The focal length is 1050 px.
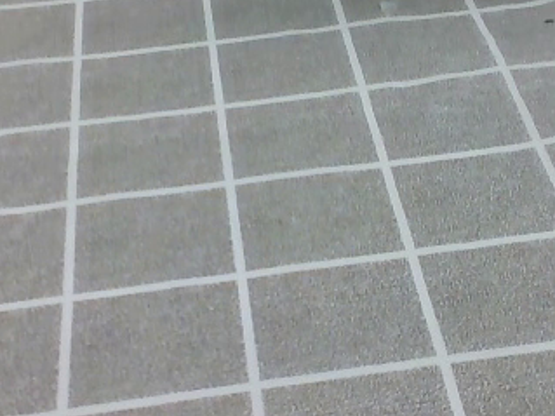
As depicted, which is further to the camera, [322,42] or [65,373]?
[322,42]

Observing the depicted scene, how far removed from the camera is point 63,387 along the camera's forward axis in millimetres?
273

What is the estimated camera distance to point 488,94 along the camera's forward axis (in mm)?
349

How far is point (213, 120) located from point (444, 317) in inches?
4.41

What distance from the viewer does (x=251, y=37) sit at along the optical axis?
0.384m

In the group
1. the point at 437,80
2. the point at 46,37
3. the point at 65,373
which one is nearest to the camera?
the point at 65,373

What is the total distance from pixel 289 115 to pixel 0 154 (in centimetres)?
9.5

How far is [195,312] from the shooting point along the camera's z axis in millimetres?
289

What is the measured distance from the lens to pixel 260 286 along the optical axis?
0.294m

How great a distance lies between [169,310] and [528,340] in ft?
0.316

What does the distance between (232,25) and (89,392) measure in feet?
0.552

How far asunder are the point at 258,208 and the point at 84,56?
106 mm

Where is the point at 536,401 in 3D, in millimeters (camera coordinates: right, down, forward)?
(64, 48, 259)

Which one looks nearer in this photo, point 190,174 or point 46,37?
point 190,174

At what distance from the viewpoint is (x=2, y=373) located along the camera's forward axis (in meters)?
0.278

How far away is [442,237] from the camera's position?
0.993 feet

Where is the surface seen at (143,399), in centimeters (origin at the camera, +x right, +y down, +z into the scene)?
(-3.4, 4.9, 26.8)

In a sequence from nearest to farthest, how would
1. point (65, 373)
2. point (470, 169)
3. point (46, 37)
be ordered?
1. point (65, 373)
2. point (470, 169)
3. point (46, 37)

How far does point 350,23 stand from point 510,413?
177mm

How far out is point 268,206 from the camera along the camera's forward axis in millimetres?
318

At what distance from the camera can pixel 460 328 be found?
0.911ft

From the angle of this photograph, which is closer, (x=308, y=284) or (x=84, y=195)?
(x=308, y=284)

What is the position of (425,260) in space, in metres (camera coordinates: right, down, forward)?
(0.042, 0.015, 0.296)
